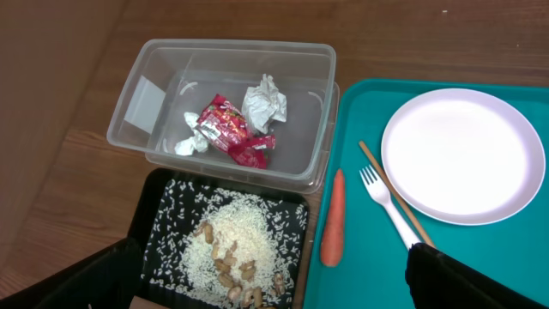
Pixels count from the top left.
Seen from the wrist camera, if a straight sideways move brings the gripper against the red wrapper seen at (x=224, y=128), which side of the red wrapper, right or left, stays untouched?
left

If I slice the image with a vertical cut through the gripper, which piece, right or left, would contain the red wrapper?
left

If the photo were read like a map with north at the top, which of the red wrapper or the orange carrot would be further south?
the orange carrot

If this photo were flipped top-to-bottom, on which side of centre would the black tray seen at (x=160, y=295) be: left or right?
left

